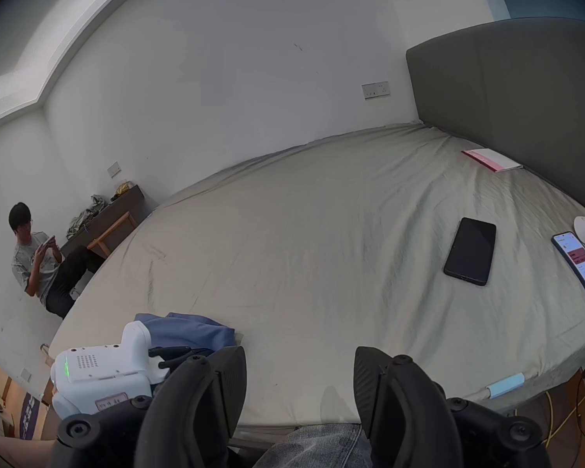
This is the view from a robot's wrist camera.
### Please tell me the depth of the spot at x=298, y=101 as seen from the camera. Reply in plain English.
It's roughly 125.4cm from the lens.

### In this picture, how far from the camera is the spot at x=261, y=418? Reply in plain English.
Roughly 20.7cm.

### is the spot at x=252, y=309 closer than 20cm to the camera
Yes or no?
no

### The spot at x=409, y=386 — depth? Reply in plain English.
Looks like 6.1cm.

